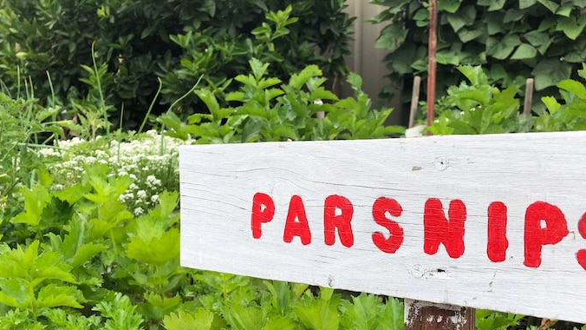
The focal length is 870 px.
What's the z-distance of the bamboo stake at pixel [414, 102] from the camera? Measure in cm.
I'd estimate 252.3 cm.
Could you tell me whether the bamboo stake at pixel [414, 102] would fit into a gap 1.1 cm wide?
no
